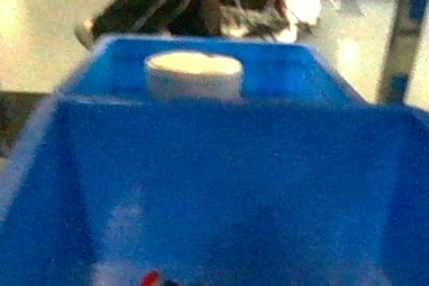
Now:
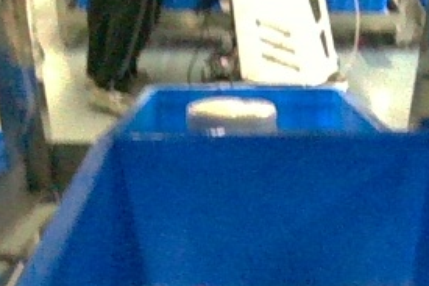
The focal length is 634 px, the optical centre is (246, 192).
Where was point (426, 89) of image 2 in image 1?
[400, 48]
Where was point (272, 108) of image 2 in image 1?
[237, 64]
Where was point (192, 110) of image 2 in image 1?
[152, 63]
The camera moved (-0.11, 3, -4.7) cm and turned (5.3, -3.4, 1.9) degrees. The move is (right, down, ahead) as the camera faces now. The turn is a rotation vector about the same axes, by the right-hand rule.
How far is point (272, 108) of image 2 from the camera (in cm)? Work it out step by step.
Match in image 1: (237, 64)
Lens distortion: small
Without the rotation = (237, 64) rotated by (-5.3, 3.4, -1.9) degrees = (271, 124)
Shift in y = 124 − 108 = 16 px
Pixels from centre = 124 − 192 = -68 px
Depth = (focal length × move down − pixels from centre × move ahead) / shift = (634 × 3 − (-68) × (-4.7)) / 16 = (1902 − 319.6) / 16 = 1582.4 / 16 = 98.9 cm
